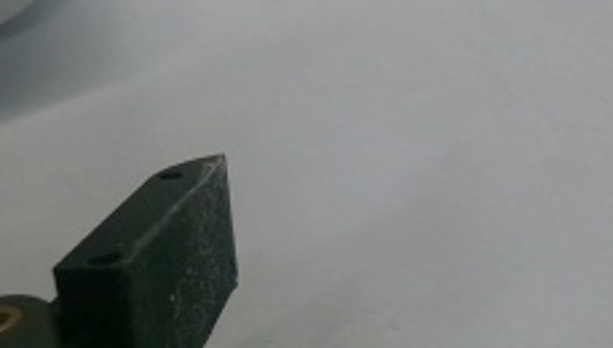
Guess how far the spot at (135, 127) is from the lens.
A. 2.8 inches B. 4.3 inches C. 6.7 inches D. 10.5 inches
C
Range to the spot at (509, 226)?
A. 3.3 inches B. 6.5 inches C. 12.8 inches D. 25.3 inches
B
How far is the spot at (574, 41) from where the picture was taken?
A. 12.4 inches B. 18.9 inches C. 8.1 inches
C
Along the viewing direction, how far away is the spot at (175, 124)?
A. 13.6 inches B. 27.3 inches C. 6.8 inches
C
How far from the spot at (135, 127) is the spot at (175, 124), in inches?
0.4 inches
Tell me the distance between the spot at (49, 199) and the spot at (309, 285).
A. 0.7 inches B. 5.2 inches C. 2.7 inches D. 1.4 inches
C
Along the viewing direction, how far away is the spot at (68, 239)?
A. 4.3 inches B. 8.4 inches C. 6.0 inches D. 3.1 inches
C
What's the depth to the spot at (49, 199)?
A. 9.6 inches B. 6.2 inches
B
